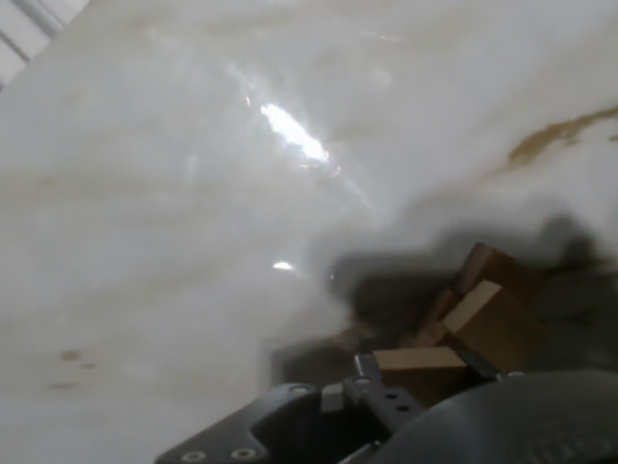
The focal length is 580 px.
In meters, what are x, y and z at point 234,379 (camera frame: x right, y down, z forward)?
(-0.040, 0.081, 0.319)

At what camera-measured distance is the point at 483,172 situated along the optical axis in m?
0.314

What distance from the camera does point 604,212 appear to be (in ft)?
1.034

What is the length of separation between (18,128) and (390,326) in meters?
0.226

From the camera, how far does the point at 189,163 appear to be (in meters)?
0.314

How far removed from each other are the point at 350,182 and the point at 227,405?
0.456ft

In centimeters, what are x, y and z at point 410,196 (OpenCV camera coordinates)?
(5.5, -1.9, 31.5)

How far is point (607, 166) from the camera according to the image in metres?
0.314

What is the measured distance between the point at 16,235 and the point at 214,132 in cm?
11.9

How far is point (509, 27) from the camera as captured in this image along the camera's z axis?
310 millimetres

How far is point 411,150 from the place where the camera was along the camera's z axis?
0.313 meters

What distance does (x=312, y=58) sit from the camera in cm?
31.1

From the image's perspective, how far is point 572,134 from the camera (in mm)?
313

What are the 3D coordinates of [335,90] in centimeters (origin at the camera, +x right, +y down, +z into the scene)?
(1.4, -7.6, 31.2)

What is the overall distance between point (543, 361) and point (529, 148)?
0.382ft

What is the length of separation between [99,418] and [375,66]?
0.241 metres

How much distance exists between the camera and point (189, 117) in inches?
12.31

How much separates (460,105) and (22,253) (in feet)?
0.813
